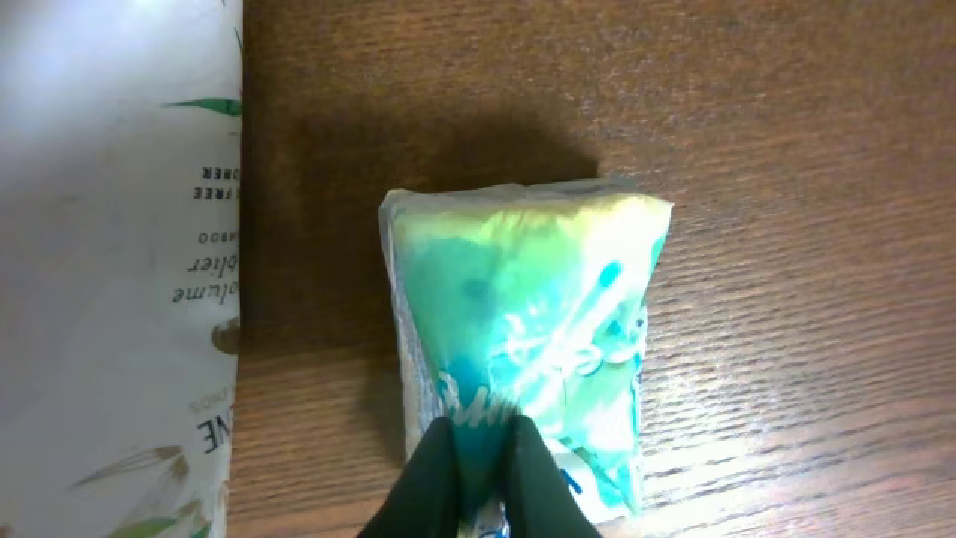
which direction should the robot hand go, and how much, to face the green packet at pixel 519,260 straight on
0.8 cm right / 3.8 cm up.
Say the depth of the green packet at pixel 519,260.
8.1 cm.
